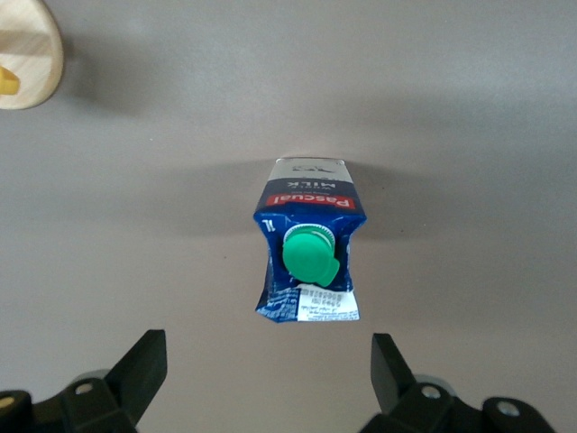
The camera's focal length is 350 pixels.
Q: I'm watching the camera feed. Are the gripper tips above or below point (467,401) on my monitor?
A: The gripper tips appear above point (467,401) in the photo.
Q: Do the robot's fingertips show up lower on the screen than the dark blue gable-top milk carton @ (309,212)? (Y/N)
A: Y.
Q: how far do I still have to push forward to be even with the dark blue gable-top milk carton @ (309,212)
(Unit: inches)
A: Estimated 2.1 inches.
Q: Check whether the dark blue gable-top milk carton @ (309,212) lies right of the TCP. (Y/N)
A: Y
